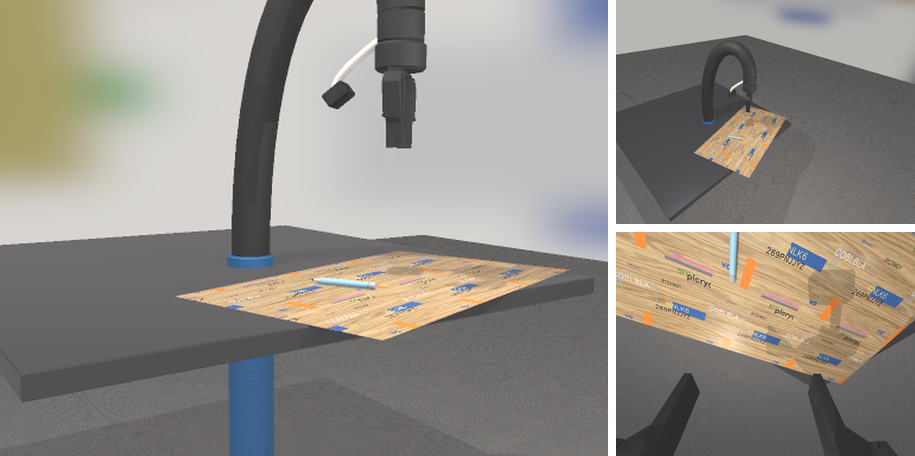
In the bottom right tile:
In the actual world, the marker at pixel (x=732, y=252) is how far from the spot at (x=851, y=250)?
19.7 centimetres
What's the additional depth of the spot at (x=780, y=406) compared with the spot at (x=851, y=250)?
152.9 centimetres
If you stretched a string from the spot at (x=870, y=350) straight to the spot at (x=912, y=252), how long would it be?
21.2 centimetres
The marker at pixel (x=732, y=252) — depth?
24.5 centimetres
